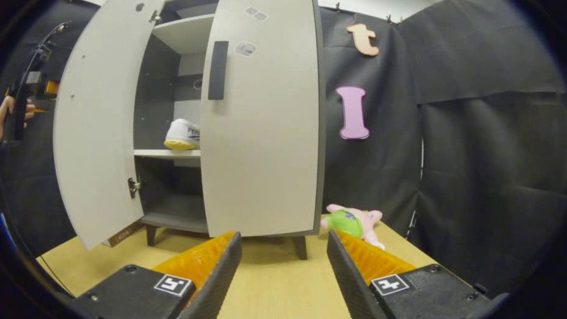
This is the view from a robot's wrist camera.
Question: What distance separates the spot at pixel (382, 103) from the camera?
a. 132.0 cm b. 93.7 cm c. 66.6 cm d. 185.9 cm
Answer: b. 93.7 cm

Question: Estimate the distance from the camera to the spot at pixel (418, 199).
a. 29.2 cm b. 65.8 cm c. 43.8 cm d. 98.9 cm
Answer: d. 98.9 cm

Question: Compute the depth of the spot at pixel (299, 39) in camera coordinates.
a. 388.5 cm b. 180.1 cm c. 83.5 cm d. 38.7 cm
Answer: d. 38.7 cm

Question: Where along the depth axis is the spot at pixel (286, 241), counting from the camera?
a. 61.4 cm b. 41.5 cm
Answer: a. 61.4 cm

